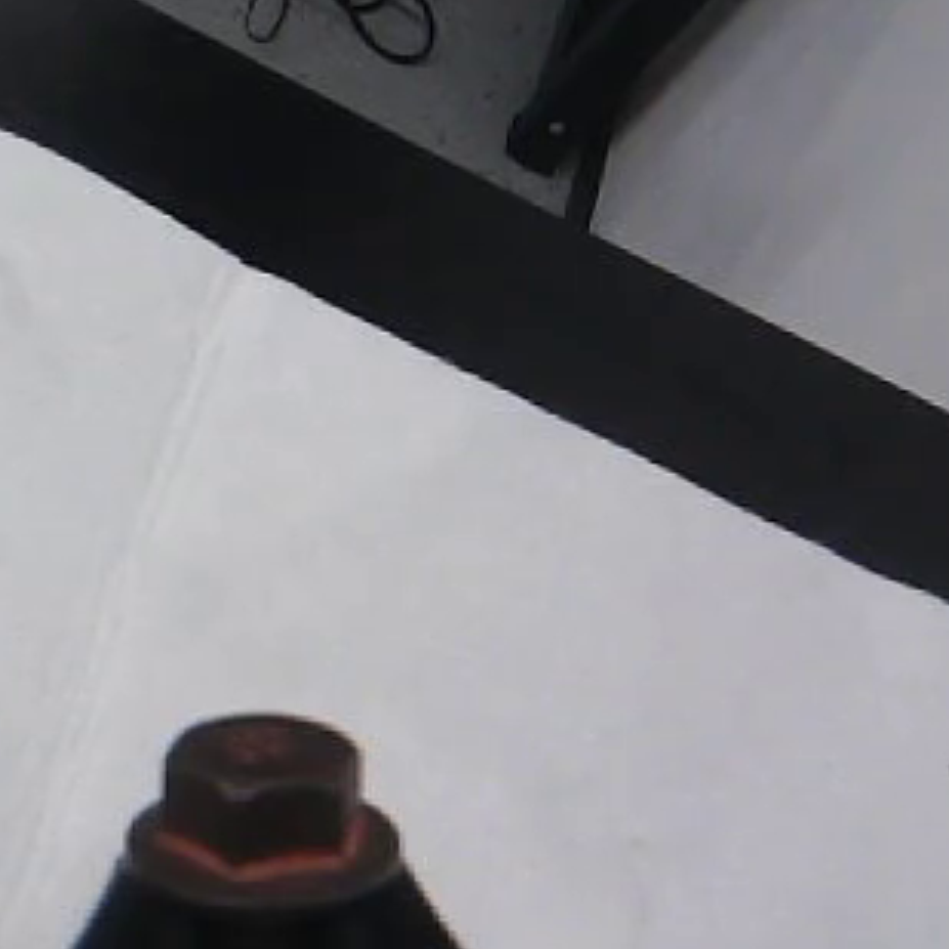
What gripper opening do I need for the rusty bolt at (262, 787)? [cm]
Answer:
approx. 1.4 centimetres
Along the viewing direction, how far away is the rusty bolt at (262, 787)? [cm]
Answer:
approx. 10.8 centimetres
